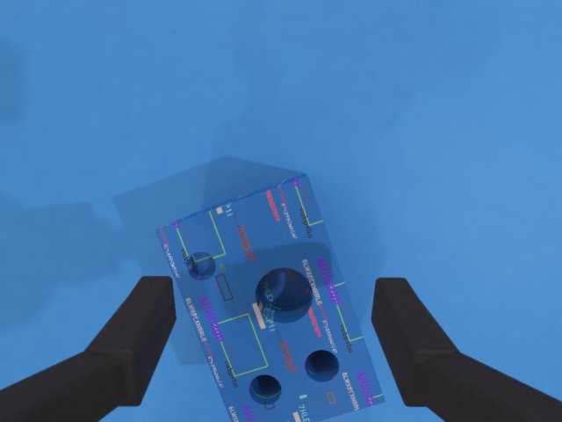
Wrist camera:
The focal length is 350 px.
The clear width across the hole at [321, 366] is 1.4 cm.
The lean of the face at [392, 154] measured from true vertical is 90 degrees.
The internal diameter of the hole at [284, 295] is 2.3 cm.
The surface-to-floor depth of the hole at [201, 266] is 0.6 cm.
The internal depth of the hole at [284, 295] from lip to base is 1.8 cm.
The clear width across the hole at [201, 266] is 1.2 cm.
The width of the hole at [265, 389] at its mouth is 1.4 cm.
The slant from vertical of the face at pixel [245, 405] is 90 degrees.
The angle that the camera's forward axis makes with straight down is 8 degrees.
